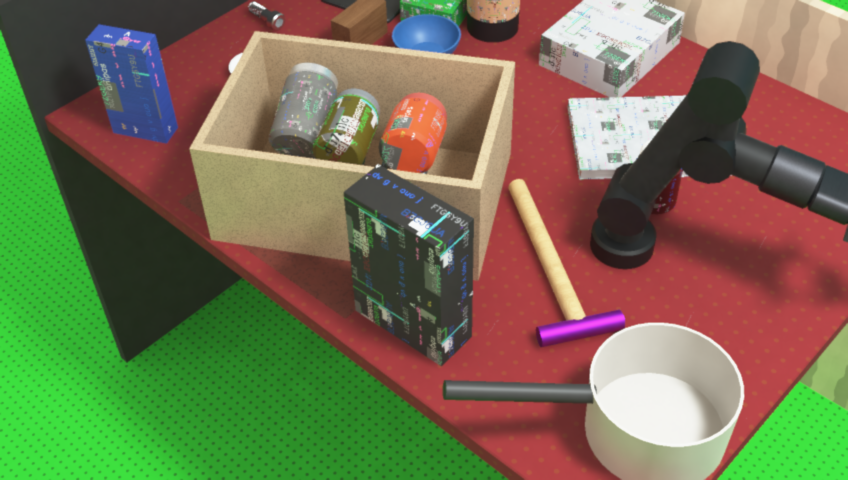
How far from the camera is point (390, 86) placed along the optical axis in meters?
1.564

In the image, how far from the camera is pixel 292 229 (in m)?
1.458

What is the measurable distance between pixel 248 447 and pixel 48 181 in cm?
91.8

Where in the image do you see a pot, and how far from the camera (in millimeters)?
[646,400], 1305 millimeters

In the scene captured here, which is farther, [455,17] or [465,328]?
[455,17]

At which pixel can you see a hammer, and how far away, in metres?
(559, 282), 1.411 metres

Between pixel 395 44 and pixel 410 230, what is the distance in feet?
2.028

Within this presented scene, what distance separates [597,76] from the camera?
66.87 inches

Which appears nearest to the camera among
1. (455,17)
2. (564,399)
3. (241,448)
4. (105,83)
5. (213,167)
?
(564,399)

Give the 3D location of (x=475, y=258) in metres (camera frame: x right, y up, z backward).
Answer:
(0.068, -0.024, -1.418)

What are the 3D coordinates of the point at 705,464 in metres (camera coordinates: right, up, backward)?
(0.313, -0.250, -1.202)

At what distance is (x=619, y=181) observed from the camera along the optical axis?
140.0cm

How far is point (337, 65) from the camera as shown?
1.558 m

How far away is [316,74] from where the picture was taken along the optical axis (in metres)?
1.493

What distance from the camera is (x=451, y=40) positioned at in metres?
1.792

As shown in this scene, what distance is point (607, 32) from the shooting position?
1.726m

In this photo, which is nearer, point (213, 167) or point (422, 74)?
point (213, 167)

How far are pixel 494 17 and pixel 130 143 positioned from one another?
2.029 feet

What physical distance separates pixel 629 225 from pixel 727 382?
0.826 feet
